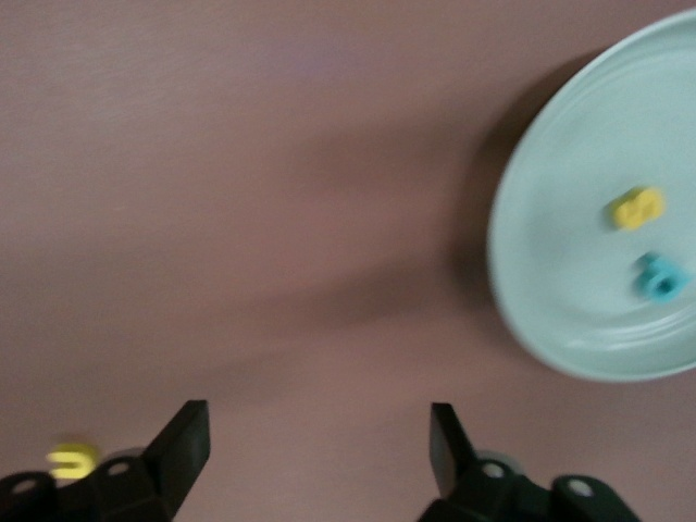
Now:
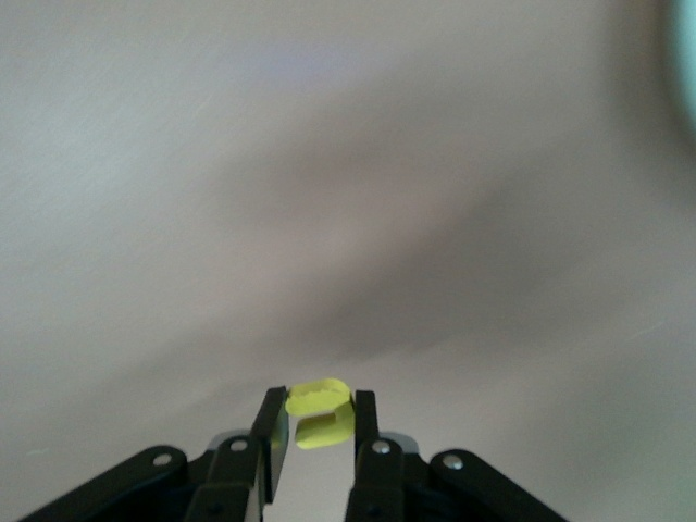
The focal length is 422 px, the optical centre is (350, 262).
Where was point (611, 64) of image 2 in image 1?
[447, 240]
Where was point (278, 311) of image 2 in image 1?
[152, 359]
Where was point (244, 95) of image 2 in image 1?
[146, 202]
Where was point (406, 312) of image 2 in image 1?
[254, 382]
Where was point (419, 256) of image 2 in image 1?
[270, 344]
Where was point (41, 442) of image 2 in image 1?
out of view
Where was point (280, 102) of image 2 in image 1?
[174, 214]
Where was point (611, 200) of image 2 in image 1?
[435, 337]
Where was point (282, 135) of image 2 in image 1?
[172, 237]
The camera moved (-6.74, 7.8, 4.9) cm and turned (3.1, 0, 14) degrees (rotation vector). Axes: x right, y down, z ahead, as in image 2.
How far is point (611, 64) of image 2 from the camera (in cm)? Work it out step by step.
In image 1: (447, 240)
Lens distortion: small
With the camera's turn undone = (447, 240) rotated by (-3.1, 0, -14) degrees = (441, 240)
Shift in y = 240 − 64 = 176 px
Pixels from centre = 240 − 262 = -22 px
Depth = (focal length × move down − pixels from centre × move ahead) / shift = (422 × 7.8 − (-22) × 4.9) / 176 = (3291.6 − (-107.8)) / 176 = 3399.4 / 176 = 19.3 cm
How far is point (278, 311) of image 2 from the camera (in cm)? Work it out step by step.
In image 1: (152, 359)
Lens distortion: small
With the camera's turn undone = (152, 359) rotated by (-3.1, 0, -14) degrees = (181, 429)
Shift in y = 429 − 311 = 118 px
Pixels from centre = 429 − 262 = 167 px
Depth = (focal length × move down − pixels from centre × move ahead) / shift = (422 × 7.8 − 167 × 4.9) / 118 = (3291.6 − 818.3) / 118 = 2473.3 / 118 = 21.0 cm
